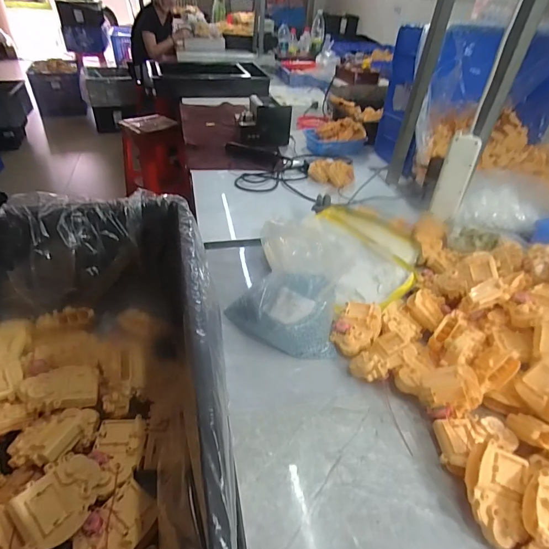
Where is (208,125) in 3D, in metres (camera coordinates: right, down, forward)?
(-0.263, -0.594, 1.466)

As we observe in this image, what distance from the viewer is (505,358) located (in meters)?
0.510

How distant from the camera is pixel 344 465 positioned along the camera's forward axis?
0.471 metres

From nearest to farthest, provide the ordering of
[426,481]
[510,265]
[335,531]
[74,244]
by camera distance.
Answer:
[335,531] → [426,481] → [74,244] → [510,265]

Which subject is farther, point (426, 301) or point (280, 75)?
point (280, 75)

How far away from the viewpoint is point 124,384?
0.528 m

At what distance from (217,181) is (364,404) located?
0.761m

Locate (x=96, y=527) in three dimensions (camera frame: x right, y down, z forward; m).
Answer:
(-0.203, 0.289, 0.419)

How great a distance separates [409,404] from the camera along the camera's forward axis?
54.9 centimetres

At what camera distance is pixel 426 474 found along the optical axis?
470 mm

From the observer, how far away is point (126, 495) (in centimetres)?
45.0

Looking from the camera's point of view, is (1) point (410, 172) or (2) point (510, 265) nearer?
(2) point (510, 265)

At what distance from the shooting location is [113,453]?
1.587 ft

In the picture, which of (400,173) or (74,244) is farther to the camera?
(400,173)

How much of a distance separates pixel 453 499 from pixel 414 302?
11.58 inches

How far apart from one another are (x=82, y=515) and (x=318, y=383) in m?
0.339

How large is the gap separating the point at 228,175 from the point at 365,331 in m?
0.695

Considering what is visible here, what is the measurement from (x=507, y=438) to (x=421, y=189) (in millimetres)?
783

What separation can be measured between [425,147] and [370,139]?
12.33 inches

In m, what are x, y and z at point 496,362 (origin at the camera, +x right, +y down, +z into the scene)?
(0.309, 0.122, 0.510)

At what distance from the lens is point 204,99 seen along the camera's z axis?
5.935 ft

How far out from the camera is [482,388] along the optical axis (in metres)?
0.509

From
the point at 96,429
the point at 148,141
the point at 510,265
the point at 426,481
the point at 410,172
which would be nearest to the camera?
the point at 426,481
